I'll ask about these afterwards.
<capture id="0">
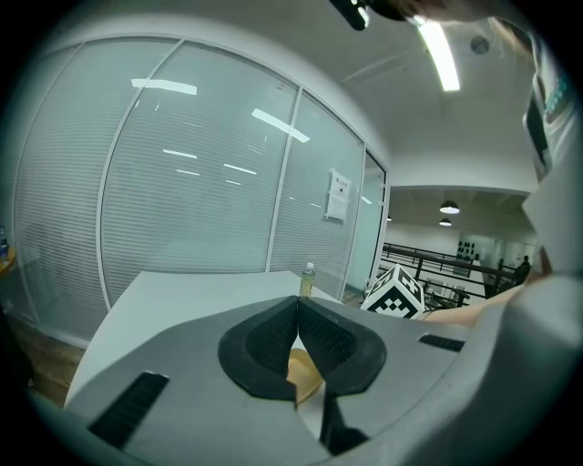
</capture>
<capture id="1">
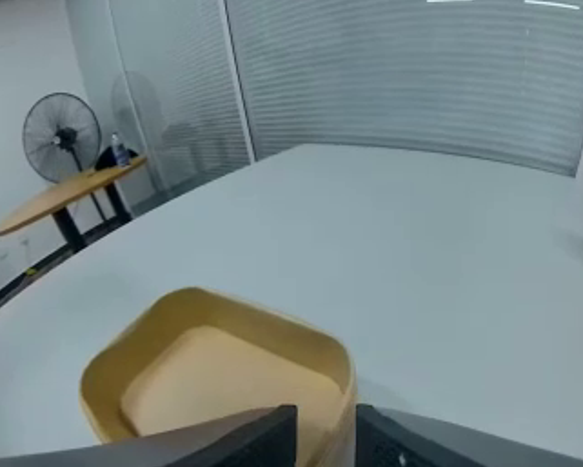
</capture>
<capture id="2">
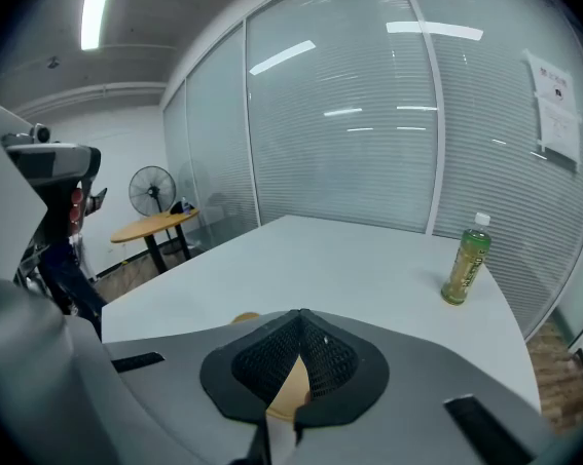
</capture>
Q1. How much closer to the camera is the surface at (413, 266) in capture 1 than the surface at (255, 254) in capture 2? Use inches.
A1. 10.1 inches

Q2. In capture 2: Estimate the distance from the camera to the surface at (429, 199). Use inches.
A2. 20.0 inches

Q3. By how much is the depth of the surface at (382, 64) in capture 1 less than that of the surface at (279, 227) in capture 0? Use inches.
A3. 13.7 inches

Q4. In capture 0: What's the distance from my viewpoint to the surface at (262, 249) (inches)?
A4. 36.0 inches

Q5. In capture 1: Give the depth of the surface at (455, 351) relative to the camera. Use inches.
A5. 6.6 inches

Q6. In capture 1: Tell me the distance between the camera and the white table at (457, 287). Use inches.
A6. 8.8 inches

